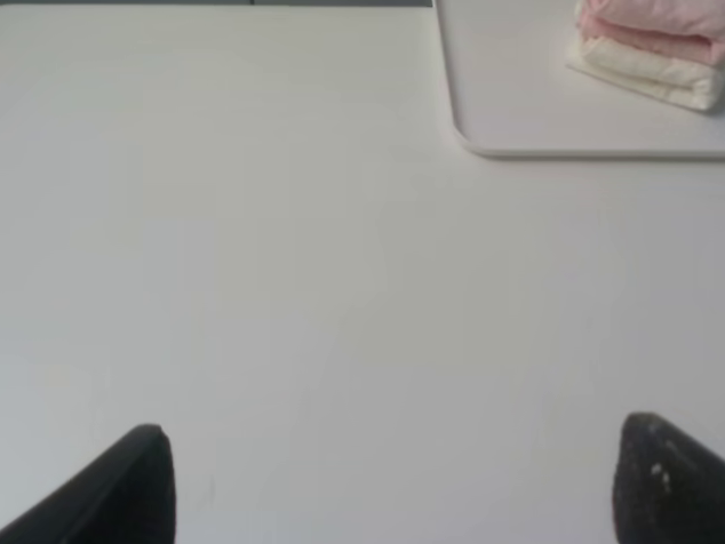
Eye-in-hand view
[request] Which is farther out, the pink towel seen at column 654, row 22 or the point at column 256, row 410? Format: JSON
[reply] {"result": "pink towel seen at column 654, row 22"}
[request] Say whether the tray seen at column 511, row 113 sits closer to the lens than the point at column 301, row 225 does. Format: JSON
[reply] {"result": false}
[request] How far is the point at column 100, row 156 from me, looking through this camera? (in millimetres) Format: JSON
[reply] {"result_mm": 517}
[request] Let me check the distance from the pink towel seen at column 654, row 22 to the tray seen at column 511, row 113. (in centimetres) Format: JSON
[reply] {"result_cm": 13}
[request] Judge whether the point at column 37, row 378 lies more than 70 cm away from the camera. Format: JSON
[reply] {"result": false}
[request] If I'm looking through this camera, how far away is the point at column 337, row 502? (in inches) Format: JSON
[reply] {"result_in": 15}
